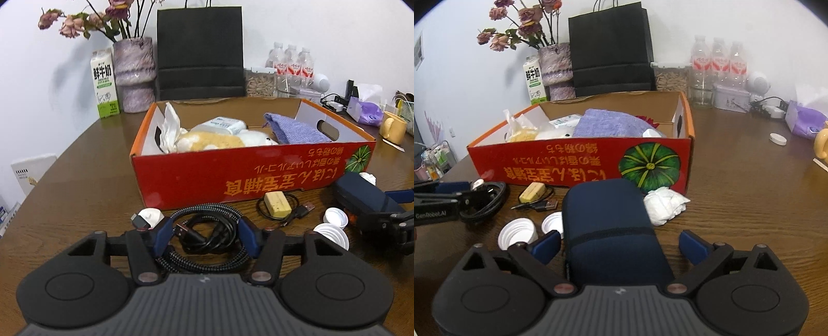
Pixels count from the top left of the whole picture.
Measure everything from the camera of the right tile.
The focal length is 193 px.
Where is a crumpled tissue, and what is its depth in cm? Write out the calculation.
Position in the image: (665, 204)
Endpoints: (656, 189), (674, 217)
Size in the image = sqrt((674 - 656)^2 + (217 - 189)^2) = 33 px
Physical size: about 3.1 cm
Depth = focal length * physical size / size in the image = 193 * 3.1 / 33 = 18.1 cm
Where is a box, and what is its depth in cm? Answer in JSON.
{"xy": [582, 165], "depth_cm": 19.8}
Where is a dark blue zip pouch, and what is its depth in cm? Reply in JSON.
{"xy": [611, 227], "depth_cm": 12.3}
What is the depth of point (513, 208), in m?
0.206
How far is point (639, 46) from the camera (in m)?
0.436
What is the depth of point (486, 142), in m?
0.269
